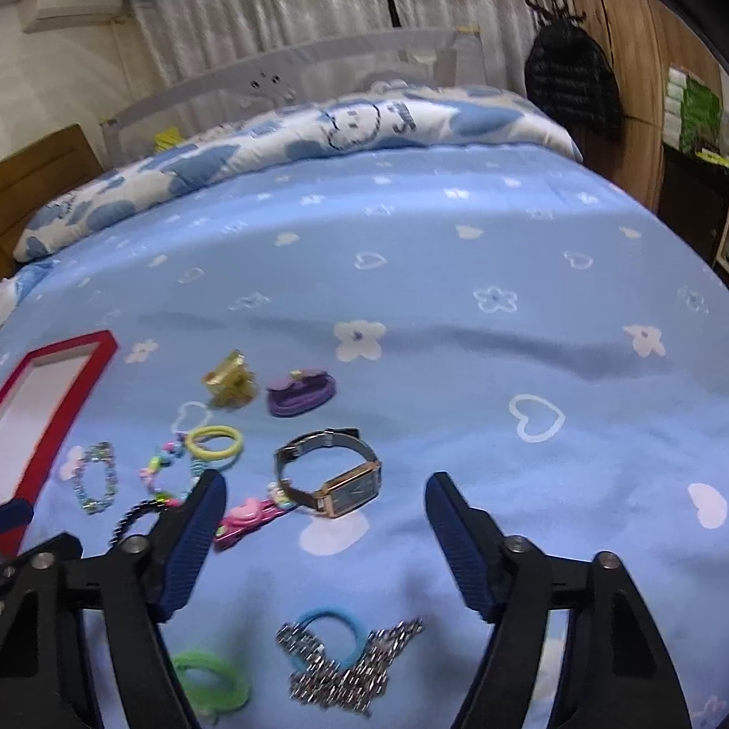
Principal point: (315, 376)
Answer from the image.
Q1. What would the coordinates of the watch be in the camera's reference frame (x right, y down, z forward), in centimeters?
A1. (1.2, 5.6, 17.6)

